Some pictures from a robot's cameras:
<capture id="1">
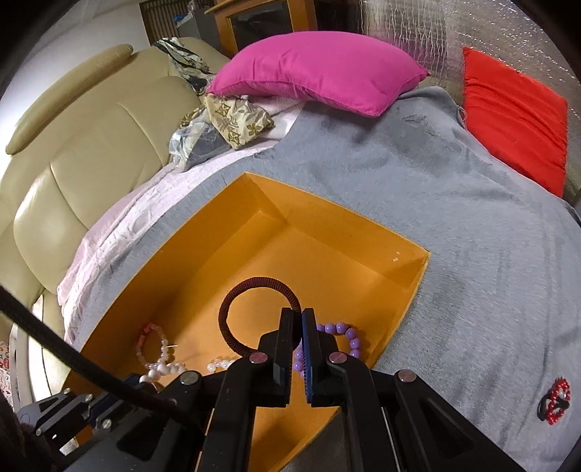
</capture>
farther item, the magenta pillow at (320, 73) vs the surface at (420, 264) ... the magenta pillow at (320, 73)
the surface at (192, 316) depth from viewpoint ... 8.1 inches
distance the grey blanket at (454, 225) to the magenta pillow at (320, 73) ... 10.9 inches
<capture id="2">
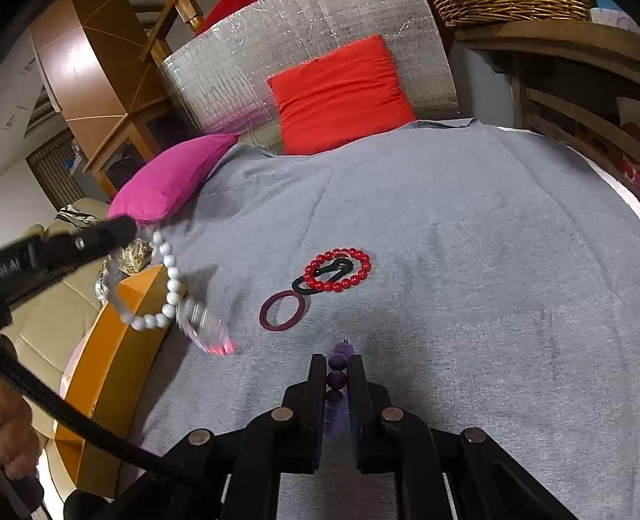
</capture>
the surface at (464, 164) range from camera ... 13.9 inches
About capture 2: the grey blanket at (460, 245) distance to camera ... 9.7 inches
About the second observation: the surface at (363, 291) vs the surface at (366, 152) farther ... the surface at (366, 152)
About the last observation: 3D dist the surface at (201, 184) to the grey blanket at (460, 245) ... 25.0 inches
